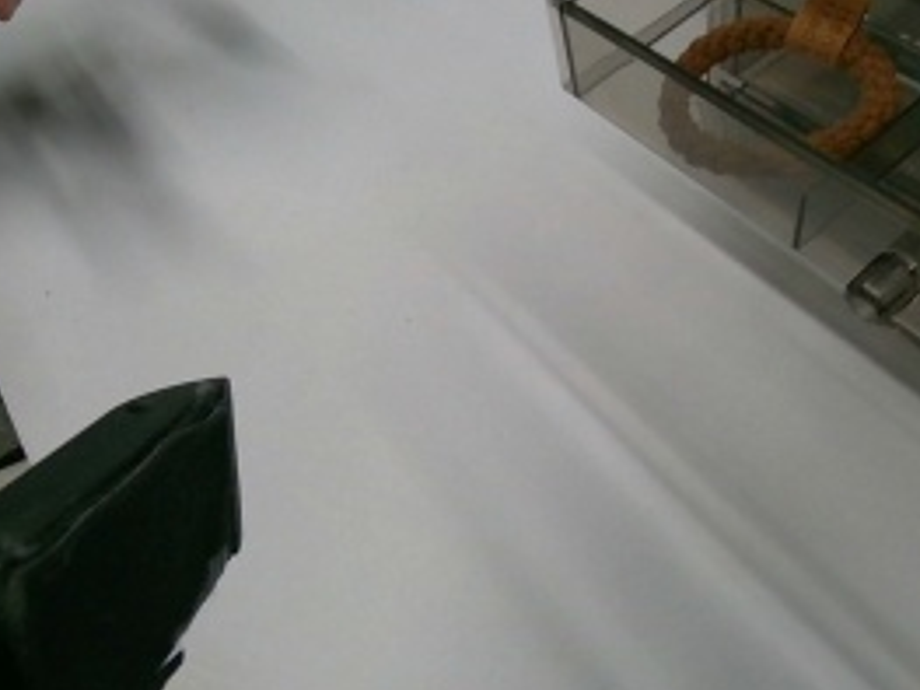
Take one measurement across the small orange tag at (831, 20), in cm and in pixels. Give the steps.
Real size ≈ 1.3 cm
Edge pixels: (806, 6), (854, 34)
Size in the image = √((854 - 806)² + (34 - 6)²) = 56 px
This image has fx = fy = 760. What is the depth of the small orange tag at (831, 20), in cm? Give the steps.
Distance = focal length × real size / size in the image = 760 × 1.3 / 56 = 17.6 cm
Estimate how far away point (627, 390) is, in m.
0.232
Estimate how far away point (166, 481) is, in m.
0.070
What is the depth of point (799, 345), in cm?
22.8
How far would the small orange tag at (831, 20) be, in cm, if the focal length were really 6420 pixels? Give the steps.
Distance = focal length × real size / size in the image = 6420 × 1.3 / 56 = 149.0 cm
